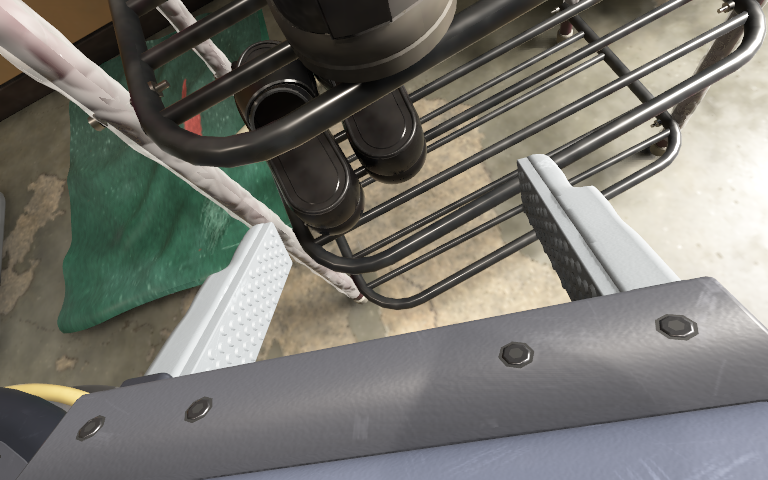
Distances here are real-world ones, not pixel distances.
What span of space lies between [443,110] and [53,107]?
84.6 cm

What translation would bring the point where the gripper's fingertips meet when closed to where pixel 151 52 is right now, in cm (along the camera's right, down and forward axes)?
(-12.2, -8.6, 5.9)

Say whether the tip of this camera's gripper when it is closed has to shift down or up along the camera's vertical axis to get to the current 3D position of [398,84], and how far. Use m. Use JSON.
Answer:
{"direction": "up", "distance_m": 0.056}

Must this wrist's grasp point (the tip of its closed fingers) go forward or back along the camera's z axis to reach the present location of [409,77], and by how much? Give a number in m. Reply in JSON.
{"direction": "forward", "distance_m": 0.021}

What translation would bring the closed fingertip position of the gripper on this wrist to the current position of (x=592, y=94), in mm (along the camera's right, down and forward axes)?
(167, -110, 193)

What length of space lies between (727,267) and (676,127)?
0.174 meters

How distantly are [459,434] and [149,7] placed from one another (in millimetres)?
276

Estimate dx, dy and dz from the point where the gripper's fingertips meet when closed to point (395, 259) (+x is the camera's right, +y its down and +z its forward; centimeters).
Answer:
(0.5, 2.5, 18.8)

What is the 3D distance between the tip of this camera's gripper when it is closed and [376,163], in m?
0.182

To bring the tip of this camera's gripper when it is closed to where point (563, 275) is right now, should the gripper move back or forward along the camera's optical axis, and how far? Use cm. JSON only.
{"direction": "back", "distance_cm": 4.7}

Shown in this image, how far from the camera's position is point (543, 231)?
0.124 meters

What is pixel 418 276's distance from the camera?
0.582 meters

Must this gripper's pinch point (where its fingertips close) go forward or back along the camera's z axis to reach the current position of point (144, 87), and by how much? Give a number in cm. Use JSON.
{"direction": "forward", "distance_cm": 4.9}

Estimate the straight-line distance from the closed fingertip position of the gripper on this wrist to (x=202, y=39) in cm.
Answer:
14.7

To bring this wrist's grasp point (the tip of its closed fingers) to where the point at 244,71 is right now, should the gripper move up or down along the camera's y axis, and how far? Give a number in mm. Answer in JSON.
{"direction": "up", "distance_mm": 68}

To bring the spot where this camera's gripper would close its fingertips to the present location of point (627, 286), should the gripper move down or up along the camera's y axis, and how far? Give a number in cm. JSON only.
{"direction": "down", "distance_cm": 1.8}

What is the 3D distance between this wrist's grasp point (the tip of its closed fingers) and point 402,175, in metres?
0.198

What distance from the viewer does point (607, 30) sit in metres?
0.638

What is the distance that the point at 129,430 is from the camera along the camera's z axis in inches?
2.72

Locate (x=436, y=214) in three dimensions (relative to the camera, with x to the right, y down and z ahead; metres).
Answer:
(0.065, -0.032, 0.527)
